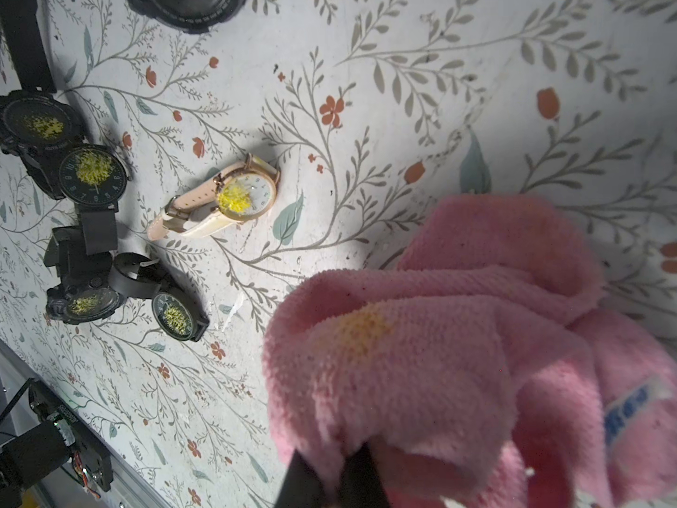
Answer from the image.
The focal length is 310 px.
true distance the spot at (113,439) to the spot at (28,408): 9.3 in
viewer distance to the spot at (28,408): 19.5 in
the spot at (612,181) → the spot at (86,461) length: 24.5 in
